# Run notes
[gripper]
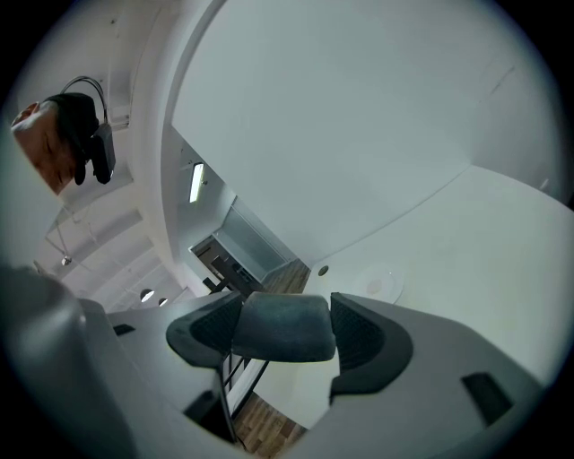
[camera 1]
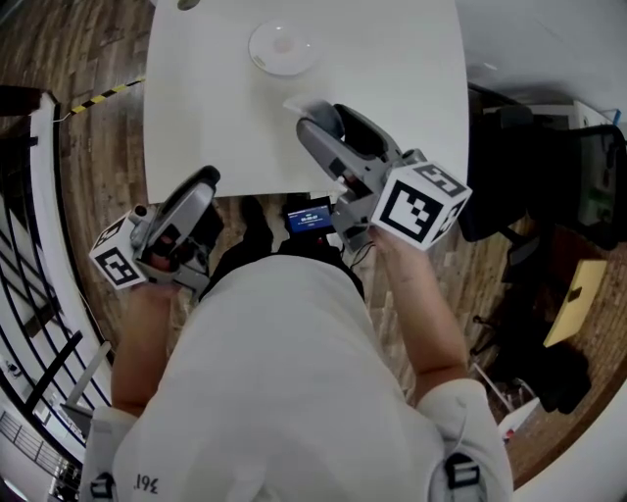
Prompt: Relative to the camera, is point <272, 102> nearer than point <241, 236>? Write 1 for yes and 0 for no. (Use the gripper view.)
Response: 1

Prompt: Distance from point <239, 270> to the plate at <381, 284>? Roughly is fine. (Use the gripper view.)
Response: ~5.4 m

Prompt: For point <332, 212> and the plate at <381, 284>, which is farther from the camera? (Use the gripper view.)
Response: point <332, 212>

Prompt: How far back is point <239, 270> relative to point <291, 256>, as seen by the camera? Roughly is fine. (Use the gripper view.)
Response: ~0.7 m

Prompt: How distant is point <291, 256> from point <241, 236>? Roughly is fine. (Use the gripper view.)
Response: ~2.0 m

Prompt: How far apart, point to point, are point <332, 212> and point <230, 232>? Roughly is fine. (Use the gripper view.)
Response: ~4.9 m

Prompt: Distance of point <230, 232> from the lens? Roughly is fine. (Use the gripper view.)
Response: ~4.9 m

